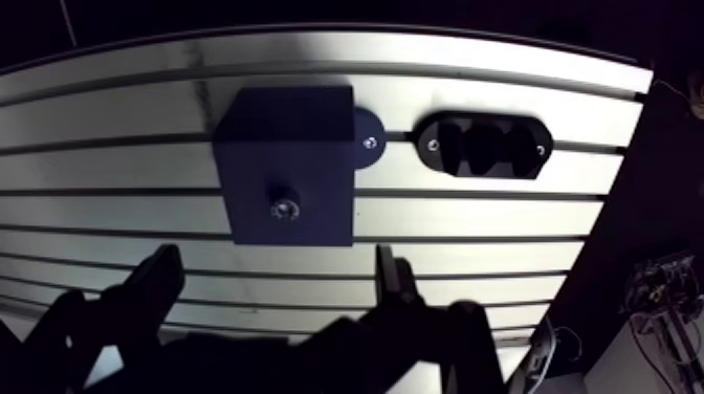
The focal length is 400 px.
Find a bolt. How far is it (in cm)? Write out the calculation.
Pixel: (284, 209)
Endpoints: (270, 210), (300, 210)
Apparent size = 300 − 270 = 30 px
True size ≈ 1.6 cm
Distance from the camera = focal length × true size / apparent size = 400 × 1.6 / 30 = 21.3 cm
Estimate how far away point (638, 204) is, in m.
1.526
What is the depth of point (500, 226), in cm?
32.9
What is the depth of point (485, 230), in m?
0.331
